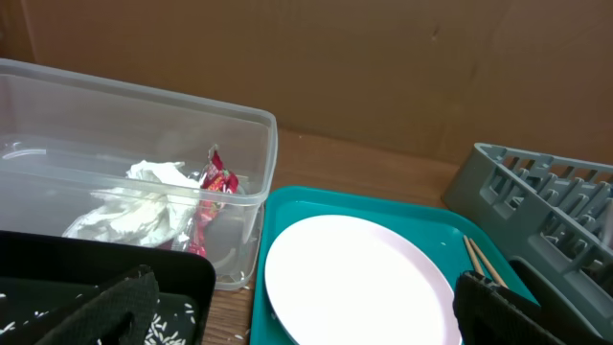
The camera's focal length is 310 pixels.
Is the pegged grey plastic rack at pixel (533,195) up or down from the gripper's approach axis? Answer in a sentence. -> For pointing at the pegged grey plastic rack at pixel (533,195), the required vertical shift in the gripper frame is down.
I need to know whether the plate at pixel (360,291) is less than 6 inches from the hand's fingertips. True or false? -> False.
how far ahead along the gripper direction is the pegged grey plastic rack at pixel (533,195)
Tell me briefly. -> 9.8 inches from the fingertips.
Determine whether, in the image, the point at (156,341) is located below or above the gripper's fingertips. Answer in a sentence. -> In the image, the point at (156,341) is below the gripper's fingertips.
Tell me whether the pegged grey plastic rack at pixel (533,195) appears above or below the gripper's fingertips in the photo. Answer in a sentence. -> In the photo, the pegged grey plastic rack at pixel (533,195) is above the gripper's fingertips.
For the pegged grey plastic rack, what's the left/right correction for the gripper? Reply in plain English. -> Roughly 10.7 inches to the right for the pegged grey plastic rack.
